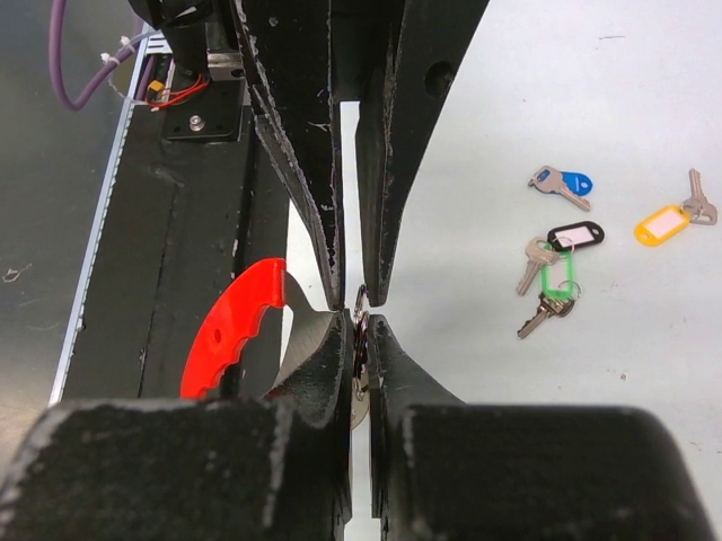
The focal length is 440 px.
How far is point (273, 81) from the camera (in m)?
0.106
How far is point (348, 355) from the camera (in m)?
0.104
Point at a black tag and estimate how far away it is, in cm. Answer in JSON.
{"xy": [578, 236], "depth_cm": 34.7}
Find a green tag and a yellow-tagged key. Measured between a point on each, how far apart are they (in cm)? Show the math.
Green tag: at (557, 276), depth: about 33.9 cm
Yellow-tagged key: at (670, 220), depth: about 35.1 cm
Gap in the image plane: about 10.8 cm
Depth gap = 35.1 - 33.9 = 1.2 cm
Straight-line distance = sqrt(gap in the image plane^2 + depth gap^2) = sqrt(10.8^2 + 1.2^2) = 10.9 cm
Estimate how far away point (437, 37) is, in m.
0.104
